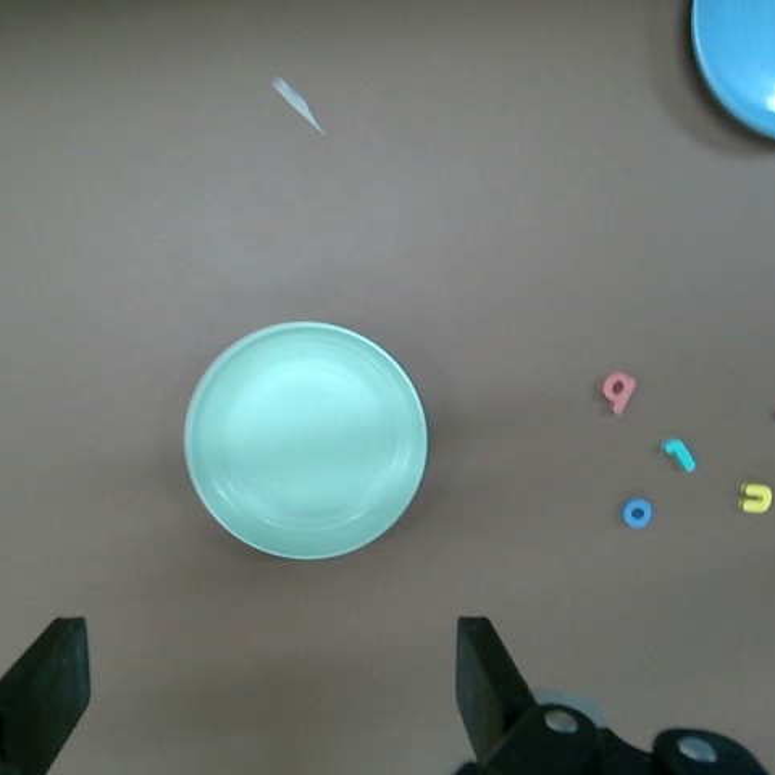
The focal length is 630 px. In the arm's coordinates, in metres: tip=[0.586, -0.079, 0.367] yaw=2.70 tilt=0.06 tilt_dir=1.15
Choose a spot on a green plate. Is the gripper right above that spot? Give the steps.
Green plate: pixel (305, 427)
Spot straight below the gripper: (300, 404)
Error right in the picture ≈ 0.004 m
Error up in the picture ≈ -0.019 m
Picture right, in the arm's axes = (cos(yaw), sin(yaw)) = (cos(2.70), sin(2.70)) = (-0.904, 0.427)
Picture up, in the arm's axes = (-sin(yaw), cos(yaw)) = (-0.427, -0.904)
Move = error right × picture right + error up × picture up = 0.004 × (-0.904, 0.427) + (-0.019) × (-0.427, -0.904) = (0.004, 0.019) m
Goal = tip + move = (0.586, -0.079) + (0.004, 0.019) = (0.590, -0.060) m
Distance to move = √(0.004² + 0.019²) = 0.019 m
Lined up (within 0.02 m)? 0.019 < 0.02, so yes
